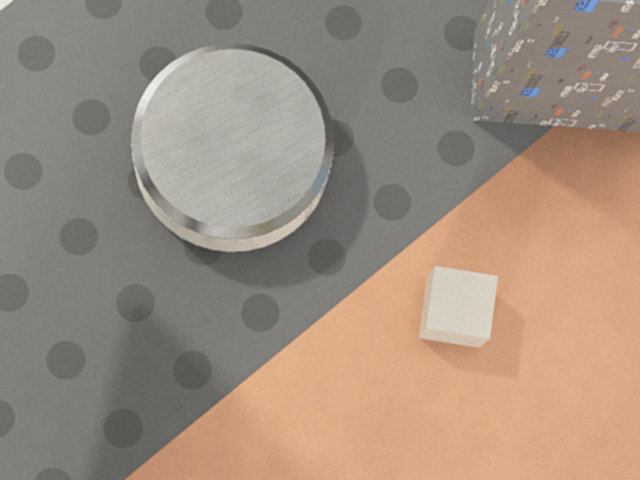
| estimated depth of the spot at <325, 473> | 67.9 cm. |
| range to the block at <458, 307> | 67.0 cm. |
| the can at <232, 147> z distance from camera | 66.9 cm. |
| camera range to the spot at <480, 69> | 69.5 cm. |
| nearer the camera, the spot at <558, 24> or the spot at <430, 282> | The spot at <558, 24>. |
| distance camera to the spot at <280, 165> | 66.9 cm. |
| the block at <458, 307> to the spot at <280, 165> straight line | 9.5 cm. |
